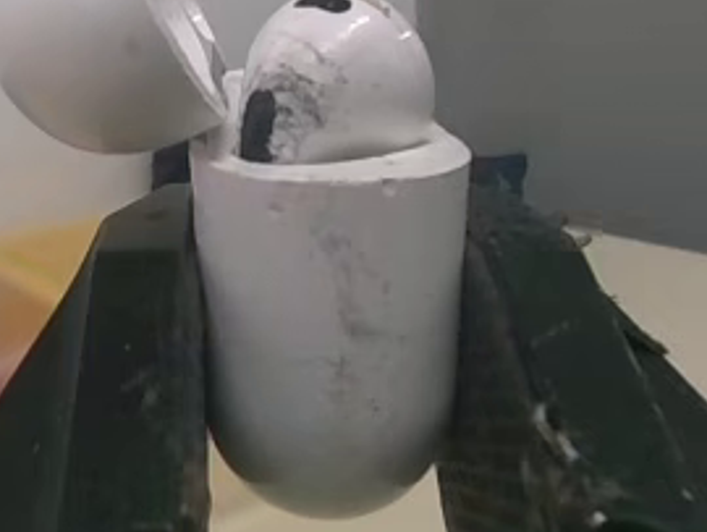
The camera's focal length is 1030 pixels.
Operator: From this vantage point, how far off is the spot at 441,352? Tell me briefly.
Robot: The camera depth at the spot at 441,352 is 7.9 centimeters.
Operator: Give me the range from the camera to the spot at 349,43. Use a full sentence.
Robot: Along the camera's viewing axis, the spot at 349,43 is 7.3 centimeters out.
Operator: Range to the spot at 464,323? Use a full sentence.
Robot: Looking through the camera, the spot at 464,323 is about 8.0 centimeters away.
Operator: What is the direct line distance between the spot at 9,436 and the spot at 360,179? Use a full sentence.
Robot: As the crow flies, the spot at 9,436 to the spot at 360,179 is 2.8 centimeters.
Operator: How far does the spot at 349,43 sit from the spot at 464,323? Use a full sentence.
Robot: Taking depth into account, the spot at 464,323 and the spot at 349,43 are 2.3 centimeters apart.
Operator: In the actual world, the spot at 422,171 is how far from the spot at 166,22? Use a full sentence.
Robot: Going straight from the spot at 422,171 to the spot at 166,22 covers 2.1 centimeters.
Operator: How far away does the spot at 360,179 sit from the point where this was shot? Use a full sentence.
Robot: From the lens, the spot at 360,179 is about 7.0 centimeters away.
